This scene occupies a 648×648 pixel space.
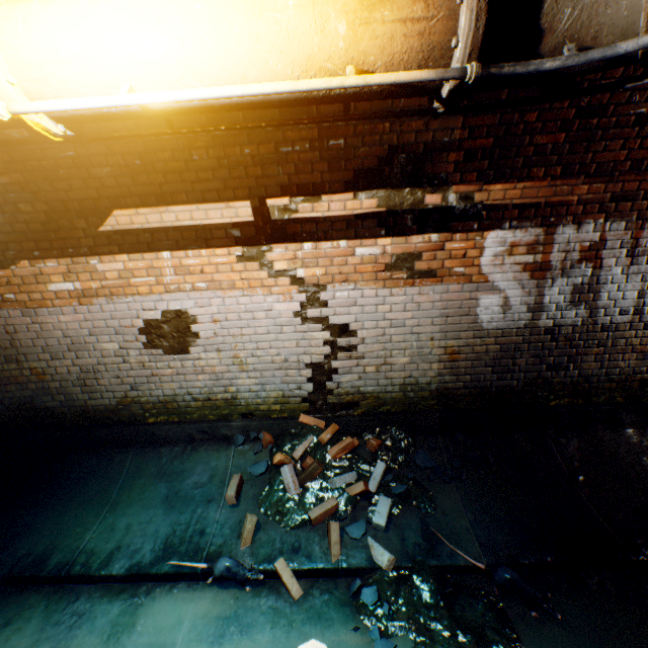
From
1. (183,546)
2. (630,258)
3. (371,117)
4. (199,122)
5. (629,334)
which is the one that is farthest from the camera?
(629,334)

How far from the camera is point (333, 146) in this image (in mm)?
2922

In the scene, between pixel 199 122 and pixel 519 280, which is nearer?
pixel 199 122

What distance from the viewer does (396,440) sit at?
149 inches

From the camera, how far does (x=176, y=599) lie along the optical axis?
2775 millimetres

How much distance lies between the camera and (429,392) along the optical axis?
155 inches

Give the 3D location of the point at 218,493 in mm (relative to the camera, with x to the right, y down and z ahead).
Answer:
(-1170, 1875, 3582)

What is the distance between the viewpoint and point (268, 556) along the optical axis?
2.96 meters

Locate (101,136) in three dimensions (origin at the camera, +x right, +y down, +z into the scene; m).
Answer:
(-1.29, -1.09, 1.88)

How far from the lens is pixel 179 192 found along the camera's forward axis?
3174mm

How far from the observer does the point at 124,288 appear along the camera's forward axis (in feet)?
11.8

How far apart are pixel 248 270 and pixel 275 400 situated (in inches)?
63.9

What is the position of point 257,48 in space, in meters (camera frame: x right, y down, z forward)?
(-0.28, -1.16, 1.37)

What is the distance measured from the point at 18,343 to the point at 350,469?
418cm

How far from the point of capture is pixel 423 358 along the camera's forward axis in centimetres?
382

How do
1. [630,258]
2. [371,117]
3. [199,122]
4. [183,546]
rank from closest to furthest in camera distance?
[371,117] → [199,122] → [183,546] → [630,258]

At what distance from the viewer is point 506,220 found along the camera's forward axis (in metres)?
3.28

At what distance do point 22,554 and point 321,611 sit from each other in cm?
293

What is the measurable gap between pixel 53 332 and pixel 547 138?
5.53m

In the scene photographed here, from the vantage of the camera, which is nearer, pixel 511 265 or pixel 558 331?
pixel 511 265

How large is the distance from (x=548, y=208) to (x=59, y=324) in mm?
5463

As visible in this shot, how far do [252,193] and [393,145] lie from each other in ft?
4.57
